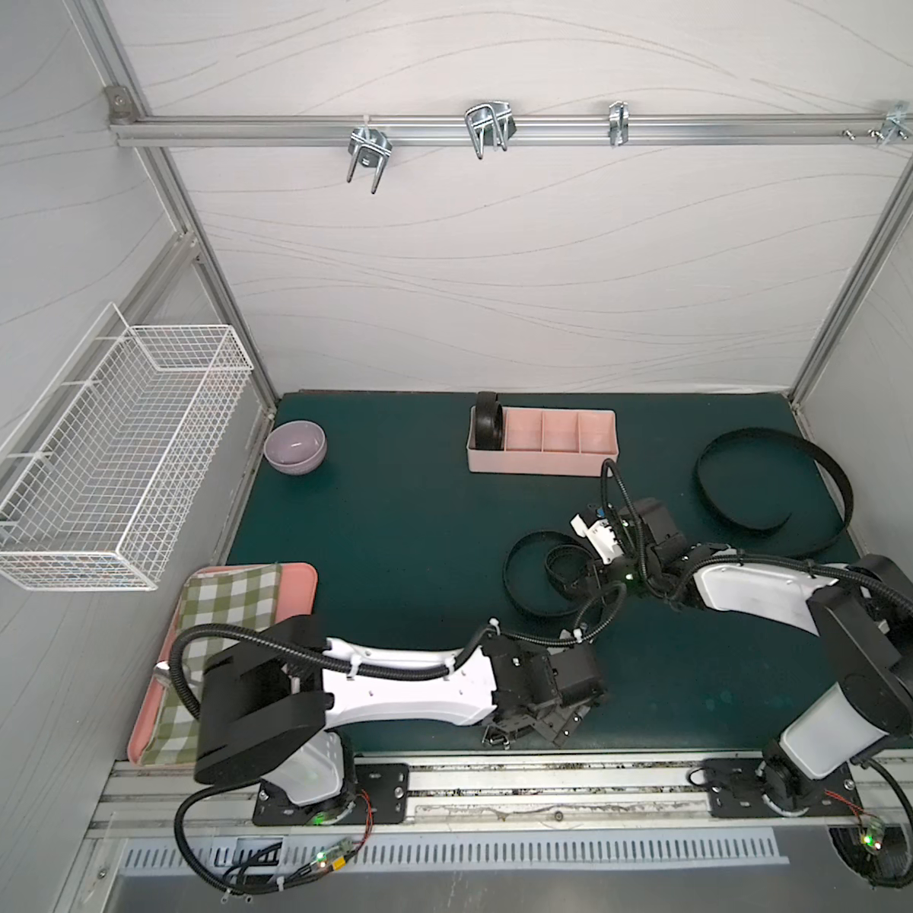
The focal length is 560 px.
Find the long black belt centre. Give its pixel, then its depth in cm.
(488, 421), 102.9 cm
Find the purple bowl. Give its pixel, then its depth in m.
(294, 447), 1.099 m
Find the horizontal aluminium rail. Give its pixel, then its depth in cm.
(122, 128), 77.8 cm
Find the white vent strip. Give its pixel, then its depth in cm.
(163, 857), 70.4 cm
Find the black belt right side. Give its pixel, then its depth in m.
(841, 479), 1.078 m
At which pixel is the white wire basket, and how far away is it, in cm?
(103, 477), 70.1 cm
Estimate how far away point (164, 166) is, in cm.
85.3
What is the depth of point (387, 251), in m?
1.004
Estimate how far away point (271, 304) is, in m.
1.078
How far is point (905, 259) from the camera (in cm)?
95.0
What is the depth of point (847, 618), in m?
0.478
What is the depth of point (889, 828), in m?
0.727
